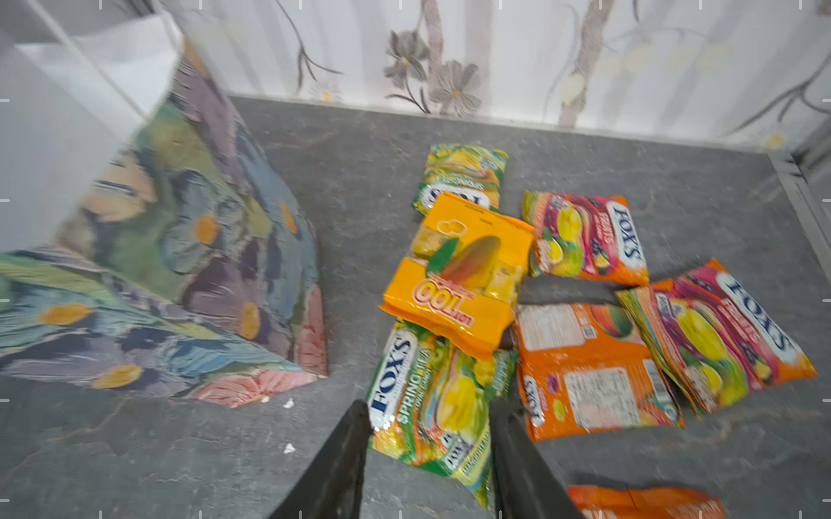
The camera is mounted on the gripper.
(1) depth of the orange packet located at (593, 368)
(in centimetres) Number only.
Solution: 30.3
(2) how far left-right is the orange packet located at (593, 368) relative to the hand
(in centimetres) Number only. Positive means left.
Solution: -17.4
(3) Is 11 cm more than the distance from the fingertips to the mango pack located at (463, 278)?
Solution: no
